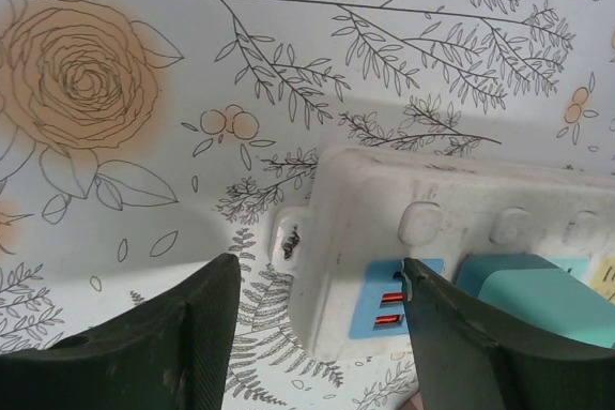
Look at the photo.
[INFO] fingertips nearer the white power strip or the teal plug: white power strip
